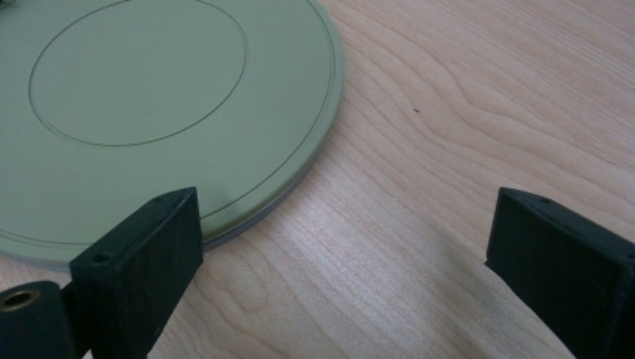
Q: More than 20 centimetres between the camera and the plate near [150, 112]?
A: no
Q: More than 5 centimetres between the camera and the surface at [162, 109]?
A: yes
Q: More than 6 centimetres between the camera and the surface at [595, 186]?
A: yes
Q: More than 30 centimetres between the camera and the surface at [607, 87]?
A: no
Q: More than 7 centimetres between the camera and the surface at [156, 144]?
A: yes
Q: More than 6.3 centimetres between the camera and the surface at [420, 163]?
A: yes
